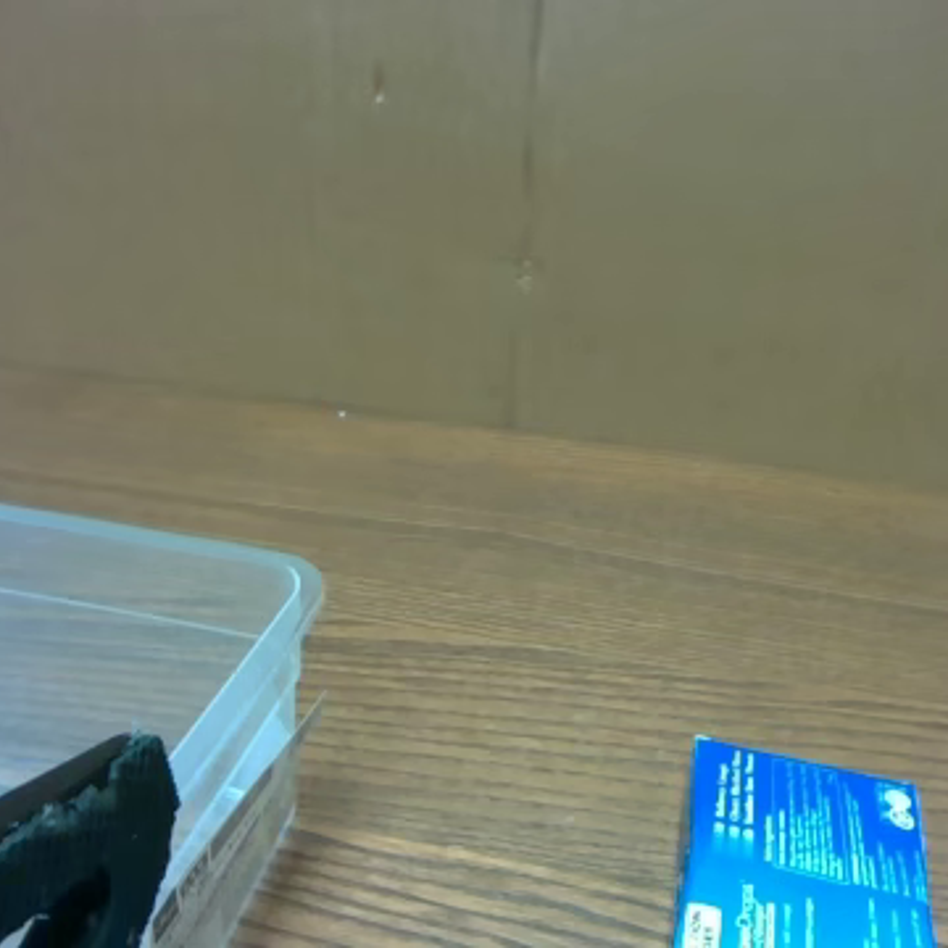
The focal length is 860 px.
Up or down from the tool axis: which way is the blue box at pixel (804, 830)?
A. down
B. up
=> A. down
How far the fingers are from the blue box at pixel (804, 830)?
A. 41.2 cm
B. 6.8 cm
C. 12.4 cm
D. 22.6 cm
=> D. 22.6 cm
